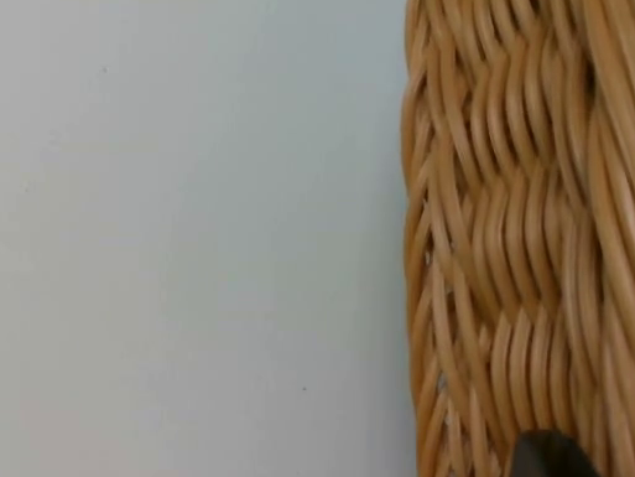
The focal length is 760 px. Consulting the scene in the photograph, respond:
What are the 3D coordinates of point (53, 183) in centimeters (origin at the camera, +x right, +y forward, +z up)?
(-8.0, 23.3, 1.6)

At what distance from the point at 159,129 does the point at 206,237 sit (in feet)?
0.129

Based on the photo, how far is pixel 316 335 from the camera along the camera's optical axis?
27.3 centimetres

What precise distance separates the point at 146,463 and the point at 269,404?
0.153 ft

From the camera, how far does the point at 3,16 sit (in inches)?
9.26

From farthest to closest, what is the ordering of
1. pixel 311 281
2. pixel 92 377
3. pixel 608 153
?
pixel 311 281 > pixel 92 377 > pixel 608 153

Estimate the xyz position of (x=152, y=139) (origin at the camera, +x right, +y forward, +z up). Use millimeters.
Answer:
(-55, 255, 33)

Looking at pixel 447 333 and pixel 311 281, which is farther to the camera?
pixel 311 281

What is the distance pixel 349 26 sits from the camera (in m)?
0.317

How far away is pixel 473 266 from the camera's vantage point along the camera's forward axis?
128mm

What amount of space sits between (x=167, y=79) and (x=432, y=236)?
15.1 cm

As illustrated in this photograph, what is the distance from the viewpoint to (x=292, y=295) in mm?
273

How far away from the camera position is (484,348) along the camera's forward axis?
126mm

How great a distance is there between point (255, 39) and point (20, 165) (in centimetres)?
10.3

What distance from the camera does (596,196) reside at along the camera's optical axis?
0.106 metres

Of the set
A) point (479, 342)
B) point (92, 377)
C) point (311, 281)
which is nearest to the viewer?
point (479, 342)

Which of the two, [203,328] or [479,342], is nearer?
[479,342]

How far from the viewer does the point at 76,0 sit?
25.0cm

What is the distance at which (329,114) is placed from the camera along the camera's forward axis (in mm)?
301

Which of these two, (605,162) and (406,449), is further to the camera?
(406,449)

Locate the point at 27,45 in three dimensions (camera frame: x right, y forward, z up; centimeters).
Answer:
(-8.9, 23.8, 5.9)

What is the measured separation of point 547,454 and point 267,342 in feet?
0.543

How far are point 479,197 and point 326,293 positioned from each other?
6.03 inches
